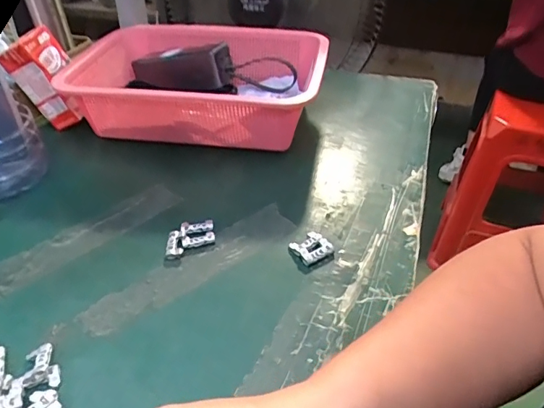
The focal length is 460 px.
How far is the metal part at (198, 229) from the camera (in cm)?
43.1
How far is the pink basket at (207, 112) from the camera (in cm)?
58.9
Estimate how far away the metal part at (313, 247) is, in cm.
41.2
